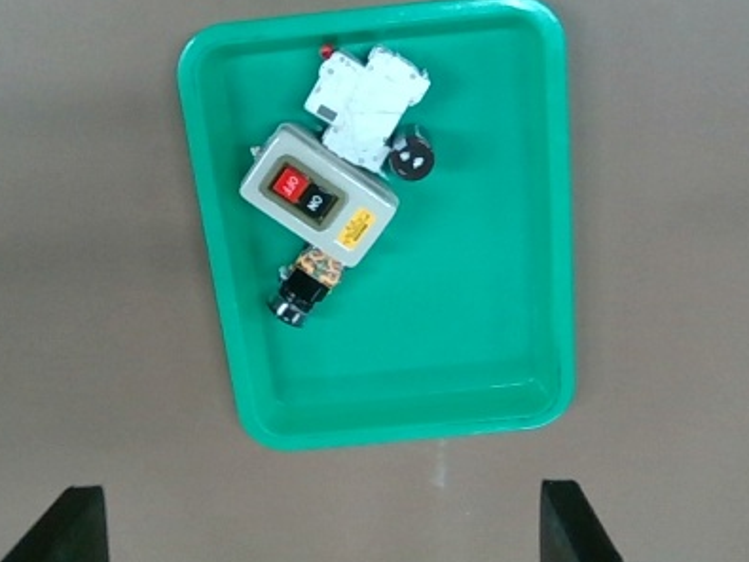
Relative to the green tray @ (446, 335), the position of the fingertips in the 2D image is lower.
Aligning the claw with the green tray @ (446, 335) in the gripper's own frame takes 67 mm to the right and 67 mm down.
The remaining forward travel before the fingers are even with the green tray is 418 mm.
